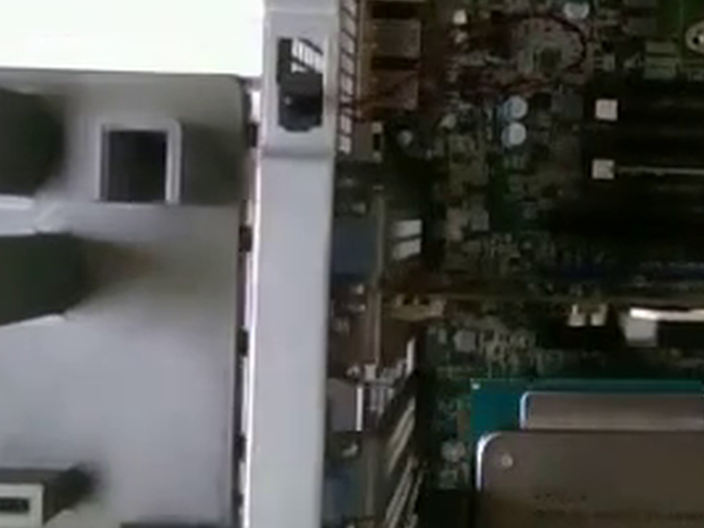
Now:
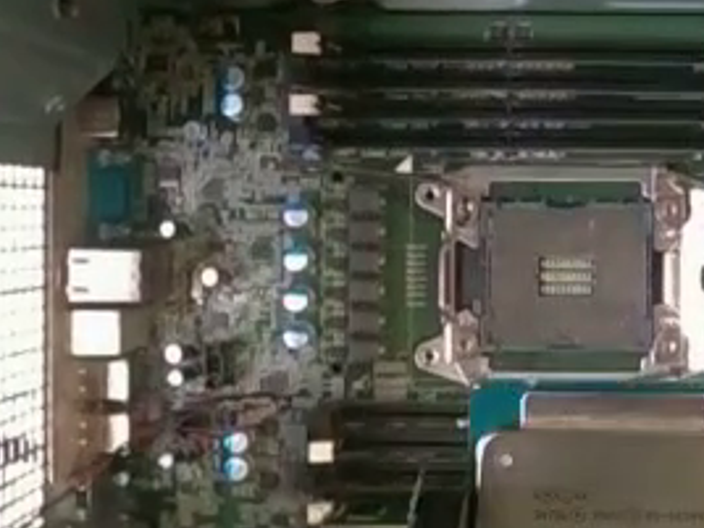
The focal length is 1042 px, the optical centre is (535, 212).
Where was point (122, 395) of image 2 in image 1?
[413, 54]
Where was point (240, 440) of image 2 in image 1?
[521, 105]
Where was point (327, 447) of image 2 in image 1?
[612, 107]
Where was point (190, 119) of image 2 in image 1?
out of view
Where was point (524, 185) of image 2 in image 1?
out of view
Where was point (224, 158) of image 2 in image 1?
out of view
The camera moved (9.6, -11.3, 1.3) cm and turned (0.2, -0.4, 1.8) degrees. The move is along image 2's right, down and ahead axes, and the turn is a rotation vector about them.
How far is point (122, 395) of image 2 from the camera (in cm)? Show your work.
In image 1: (413, 54)
Lens distortion: small
Without the rotation = (413, 54) rotated by (-0.2, 0.4, -1.8) degrees = (416, 62)
Disparity in y = 62 - 395 = -333 px
Pixels from centre = 62 - 212 = -150 px
Depth = (focal length · move down - pixels from centre · move ahead) / disparity = (1042 · (-11.3) - (-150) · 1.3) / (-333) = (-11774.6 - (-195)) / (-333) = -11579.6 / (-333) = 34.8 cm
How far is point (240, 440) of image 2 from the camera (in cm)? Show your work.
In image 1: (521, 105)
Lens distortion: small
Without the rotation = (521, 105) rotated by (-0.2, 0.4, -1.8) degrees = (525, 109)
Disparity in y = 109 - 440 = -331 px
Pixels from centre = 109 - 212 = -103 px
Depth = (focal length · move down - pixels from centre · move ahead) / disparity = (1042 · (-11.3) - (-103) · 1.3) / (-331) = (-11774.6 - (-133.9)) / (-331) = -11640.7 / (-331) = 35.2 cm
